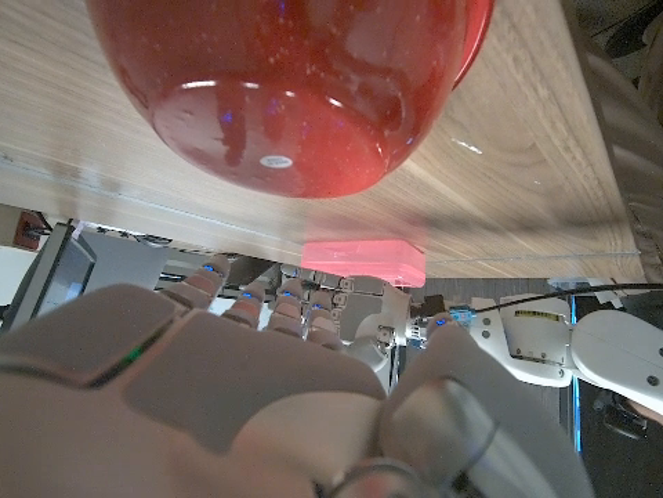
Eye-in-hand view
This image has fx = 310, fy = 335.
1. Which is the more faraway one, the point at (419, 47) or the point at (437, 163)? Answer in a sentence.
The point at (437, 163) lies farther out.
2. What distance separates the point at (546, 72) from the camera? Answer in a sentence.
It's 14.2 centimeters away.
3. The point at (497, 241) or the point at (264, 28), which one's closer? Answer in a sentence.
It looks like the point at (264, 28) is nearer.
